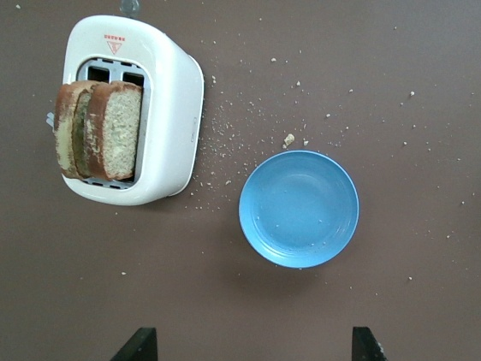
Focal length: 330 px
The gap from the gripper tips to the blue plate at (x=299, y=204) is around 0.408 metres.
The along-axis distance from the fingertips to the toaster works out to 0.233 metres.
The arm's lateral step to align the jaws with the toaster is 0.182 metres left.
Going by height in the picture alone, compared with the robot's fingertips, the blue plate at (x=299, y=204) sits higher.
